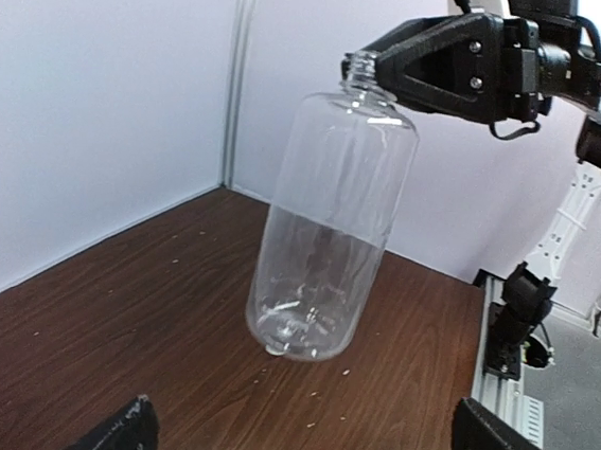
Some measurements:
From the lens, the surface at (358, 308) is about 20.0 cm away.
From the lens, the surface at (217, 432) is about 34.8 cm away.
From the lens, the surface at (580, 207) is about 41.3 cm away.
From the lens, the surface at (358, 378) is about 45.0 cm away.
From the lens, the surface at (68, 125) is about 51.5 cm away.
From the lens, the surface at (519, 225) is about 65.7 cm away.
